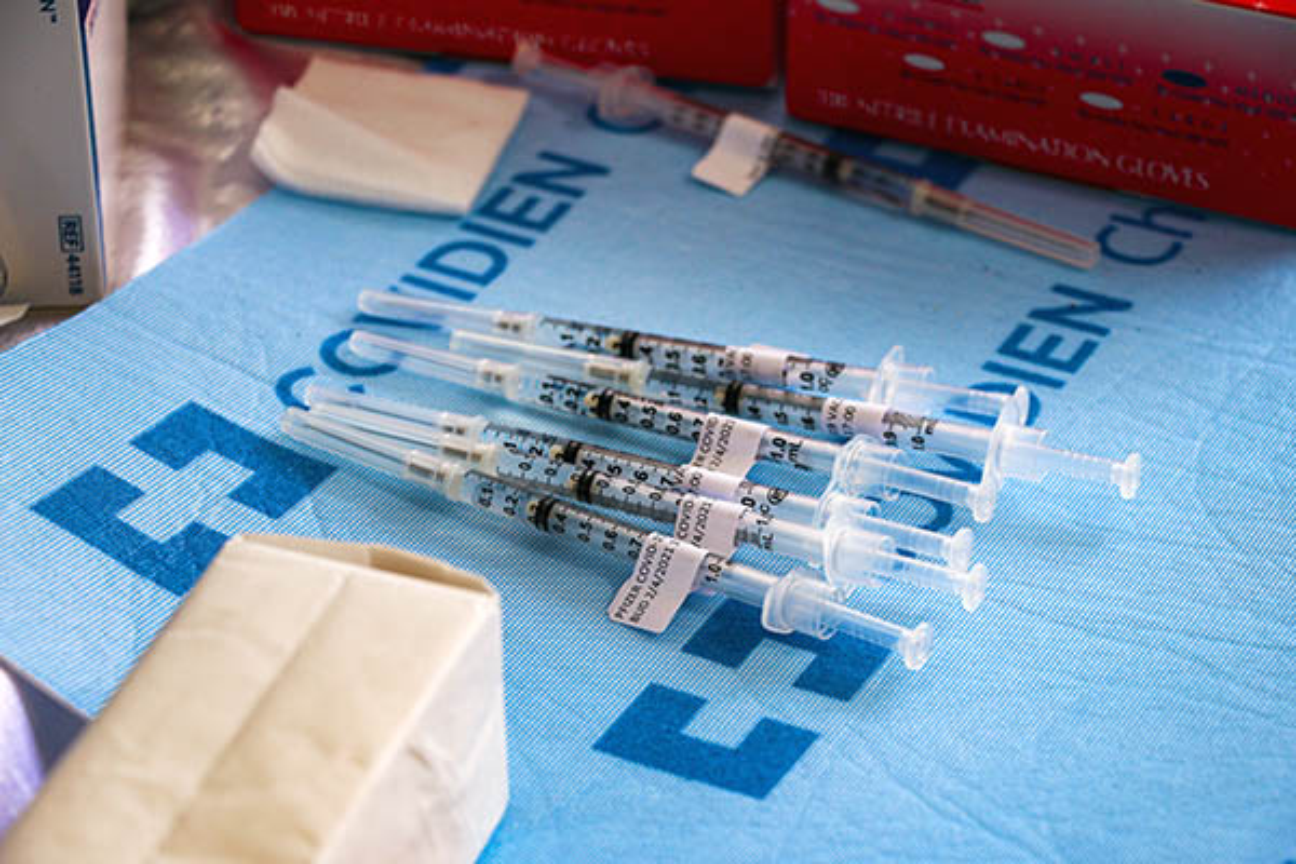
Operator: the depth at the folded white tissue seen at (387, 137)? A rough figure will do. Reply in plain English.
Robot: From the lens, the folded white tissue seen at (387, 137) is about 57cm away.
